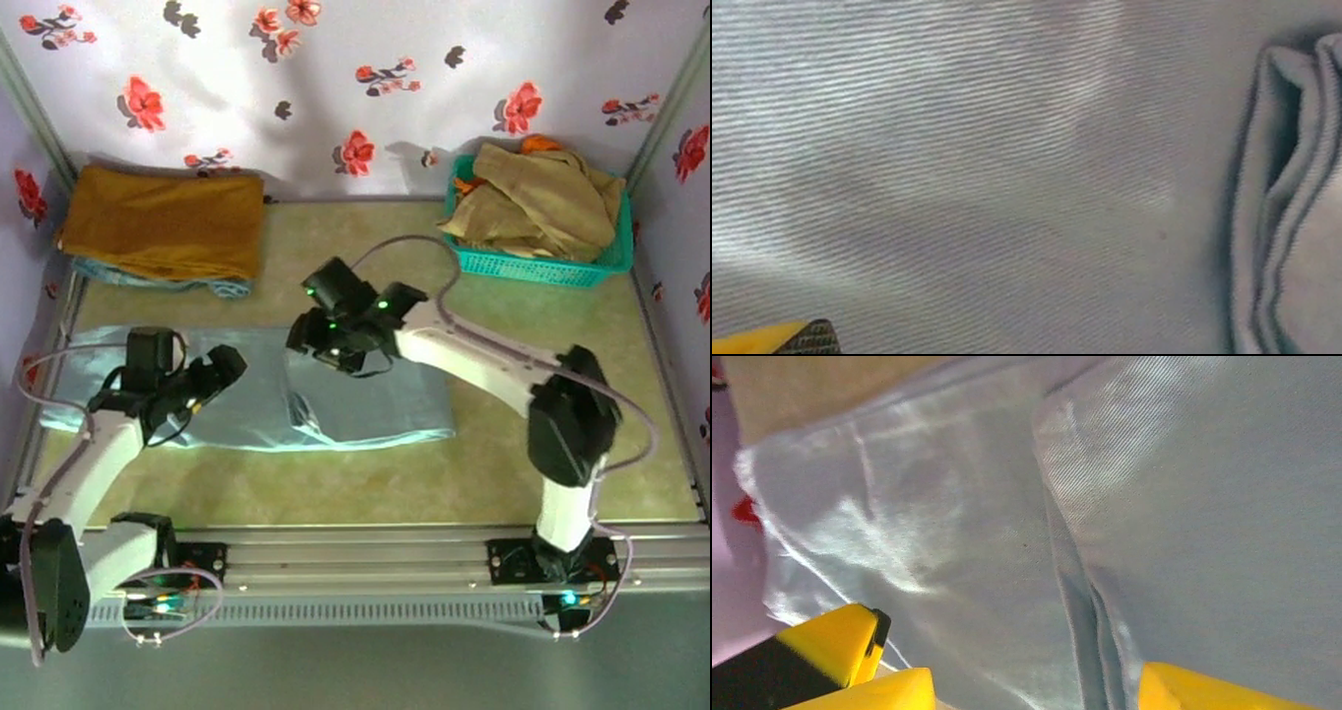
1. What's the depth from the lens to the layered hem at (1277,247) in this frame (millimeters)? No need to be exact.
214 mm
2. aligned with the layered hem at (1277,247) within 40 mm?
Nope
